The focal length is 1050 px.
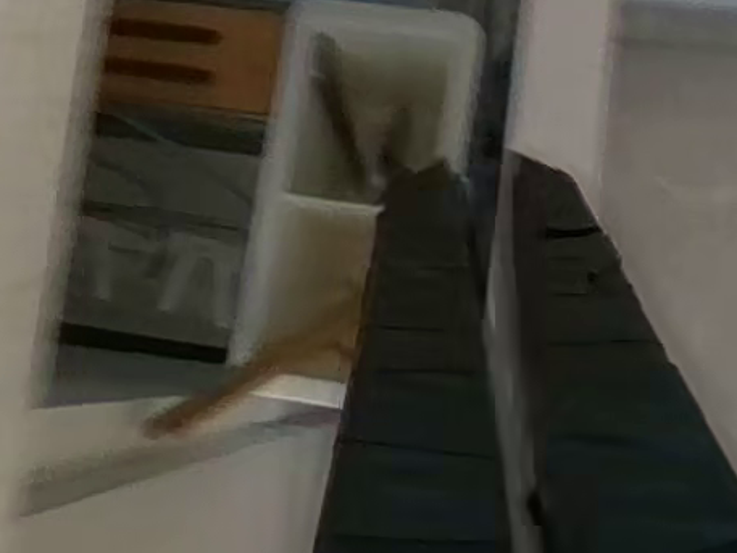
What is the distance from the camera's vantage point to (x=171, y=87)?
460 millimetres

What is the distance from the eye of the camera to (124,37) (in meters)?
0.462

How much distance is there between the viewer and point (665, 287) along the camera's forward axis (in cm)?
92.8

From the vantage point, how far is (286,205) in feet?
1.469

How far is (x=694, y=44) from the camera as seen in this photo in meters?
0.931

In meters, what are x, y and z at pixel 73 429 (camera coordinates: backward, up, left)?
(-0.314, -0.045, 0.088)

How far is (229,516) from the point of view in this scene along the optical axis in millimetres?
476

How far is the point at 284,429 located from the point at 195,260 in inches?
4.20

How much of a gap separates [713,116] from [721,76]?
1.47 inches

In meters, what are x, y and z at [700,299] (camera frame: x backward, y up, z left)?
(-0.919, -0.020, -0.293)

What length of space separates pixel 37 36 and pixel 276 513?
408mm

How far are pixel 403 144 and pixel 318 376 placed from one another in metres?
0.116

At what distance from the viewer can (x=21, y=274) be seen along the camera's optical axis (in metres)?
0.194

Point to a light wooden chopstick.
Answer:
(249,382)

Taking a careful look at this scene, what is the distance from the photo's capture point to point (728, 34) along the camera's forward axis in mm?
930
